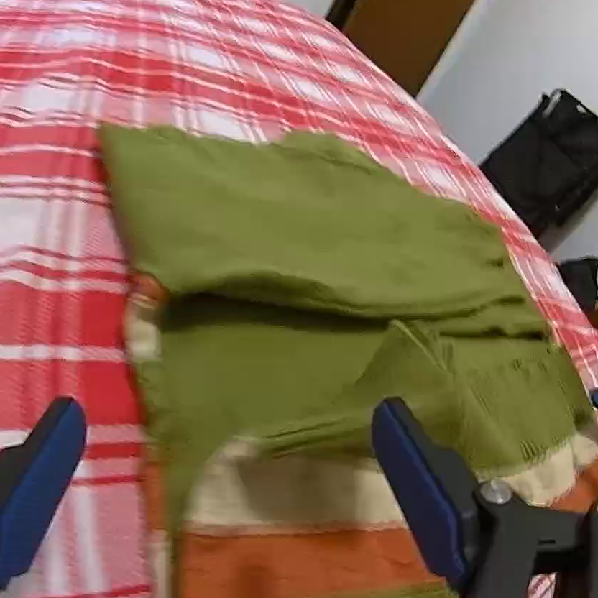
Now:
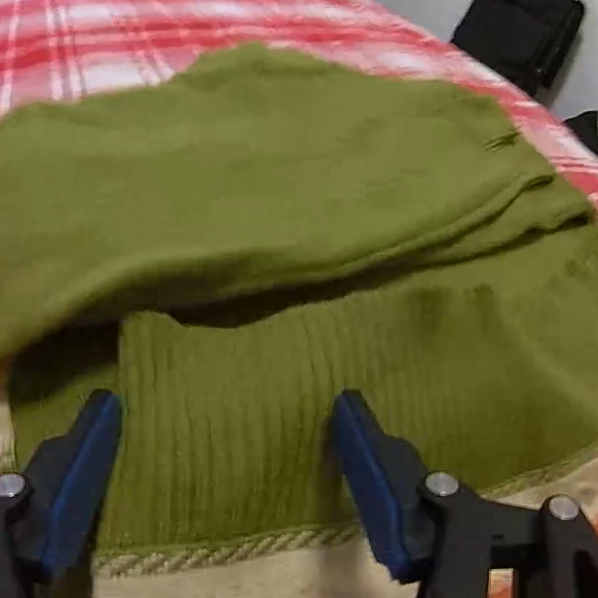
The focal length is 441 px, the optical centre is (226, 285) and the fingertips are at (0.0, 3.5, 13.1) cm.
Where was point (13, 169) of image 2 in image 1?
[162, 174]
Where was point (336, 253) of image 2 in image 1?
[363, 301]
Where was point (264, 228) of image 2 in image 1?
[323, 270]
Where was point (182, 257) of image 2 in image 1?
[281, 273]
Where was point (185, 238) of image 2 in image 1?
[277, 262]
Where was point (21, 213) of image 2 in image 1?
[171, 207]
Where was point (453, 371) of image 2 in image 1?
[421, 399]
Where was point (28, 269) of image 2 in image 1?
[183, 246]
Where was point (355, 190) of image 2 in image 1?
[383, 265]
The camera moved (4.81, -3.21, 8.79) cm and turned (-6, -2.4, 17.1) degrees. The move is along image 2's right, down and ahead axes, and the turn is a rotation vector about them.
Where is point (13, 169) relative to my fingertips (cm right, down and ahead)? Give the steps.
Match in image 1: (162, 174)
Lens distortion: too large to triangulate
Estimated depth ~ 18.5 cm
Right of the camera ~ -10.0 cm
Down from the camera ~ -5.5 cm
From the fingertips = (right, down, depth) - fingertips = (-10.0, -5.5, 18.5) - (0.0, 3.5, 13.1) = (-10.0, -9.0, 5.4) cm
Between the fingers? no
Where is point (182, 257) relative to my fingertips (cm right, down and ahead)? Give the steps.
Match in image 1: (281, 273)
Lens distortion: small
Corrected for the turn = (281, 273) rotated by (6, 2.4, -17.1) degrees = (287, 208)
Parallax in x = 287 - 182 = 105 px
Pixels from centre = 287 - 226 = 61 px
Depth = (focal length * move right - pixels from centre * move ahead) / parallax = (441 * 4.81 - 61 * 8.79) / 105 = (2121.21 - 536.19) / 105 = 1585.02 / 105 = 15.1 cm
Right of the camera = (x - centre x) * depth / focal length = (182 - 226) * 15.1 / 441 = -1.5 cm
Down from the camera = (y - centre y) * depth / focal length = (257 - 285) * 15.1 / 441 = -1.0 cm
From the fingertips = (right, down, depth) - fingertips = (-1.5, -1.0, 15.1) - (0.0, 3.5, 13.1) = (-1.5, -4.5, 2.0) cm
Between the fingers? no
